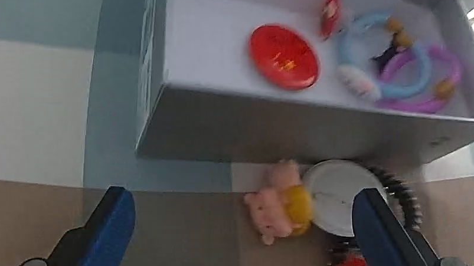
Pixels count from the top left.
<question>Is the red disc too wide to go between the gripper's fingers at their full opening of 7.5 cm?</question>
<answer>no</answer>
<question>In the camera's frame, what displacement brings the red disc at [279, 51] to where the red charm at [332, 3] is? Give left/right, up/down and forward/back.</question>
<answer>right by 3.2 cm; up by 3.0 cm; forward by 1.0 cm</answer>
